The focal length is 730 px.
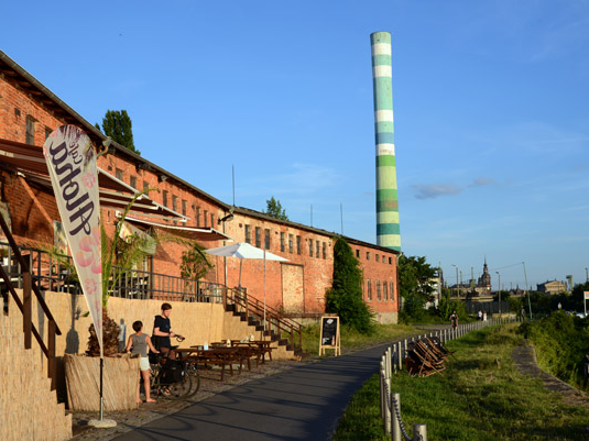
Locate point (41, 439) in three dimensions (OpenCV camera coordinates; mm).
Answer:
(-3164, 2737, 9082)

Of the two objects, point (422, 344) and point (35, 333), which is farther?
point (422, 344)

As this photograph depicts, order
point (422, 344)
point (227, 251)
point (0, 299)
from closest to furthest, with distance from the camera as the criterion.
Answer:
point (0, 299), point (422, 344), point (227, 251)

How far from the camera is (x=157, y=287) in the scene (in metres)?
24.8

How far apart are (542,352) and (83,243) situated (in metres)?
23.5

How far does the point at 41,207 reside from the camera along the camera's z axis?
17289mm

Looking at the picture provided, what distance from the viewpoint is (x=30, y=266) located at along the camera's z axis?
40.6ft

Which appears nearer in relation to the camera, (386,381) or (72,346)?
(386,381)

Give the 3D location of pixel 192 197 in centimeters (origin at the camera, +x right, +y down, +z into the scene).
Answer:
(-463, -105, 3286)

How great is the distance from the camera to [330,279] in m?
47.2

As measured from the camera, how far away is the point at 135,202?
17.2 metres

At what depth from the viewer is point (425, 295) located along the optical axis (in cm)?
7701

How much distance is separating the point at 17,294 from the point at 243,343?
13148 millimetres

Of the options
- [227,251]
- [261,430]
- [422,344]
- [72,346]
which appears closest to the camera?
[261,430]

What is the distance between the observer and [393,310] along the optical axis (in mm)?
62187

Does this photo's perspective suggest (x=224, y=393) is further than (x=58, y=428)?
Yes

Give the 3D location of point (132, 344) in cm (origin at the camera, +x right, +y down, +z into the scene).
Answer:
(-299, 230, 1341)

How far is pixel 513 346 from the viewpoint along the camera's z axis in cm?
2822

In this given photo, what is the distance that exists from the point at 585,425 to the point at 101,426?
7.18m

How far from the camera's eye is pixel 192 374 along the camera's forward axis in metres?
14.5

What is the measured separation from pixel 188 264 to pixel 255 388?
48.2 feet

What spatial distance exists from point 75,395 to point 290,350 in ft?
45.2

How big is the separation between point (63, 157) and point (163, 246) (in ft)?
58.2
